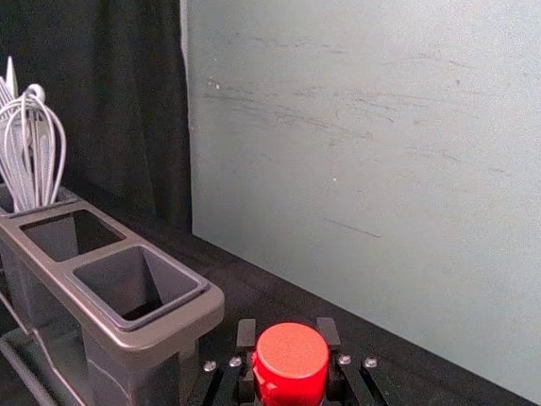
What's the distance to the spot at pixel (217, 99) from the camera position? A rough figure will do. 34 in
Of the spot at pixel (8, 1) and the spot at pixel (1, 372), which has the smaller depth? the spot at pixel (1, 372)
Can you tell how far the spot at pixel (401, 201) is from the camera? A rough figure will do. 27 in
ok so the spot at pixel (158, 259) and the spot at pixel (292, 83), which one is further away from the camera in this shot the spot at pixel (292, 83)
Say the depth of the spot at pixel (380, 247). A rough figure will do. 29 in
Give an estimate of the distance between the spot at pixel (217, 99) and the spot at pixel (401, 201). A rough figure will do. 19 in
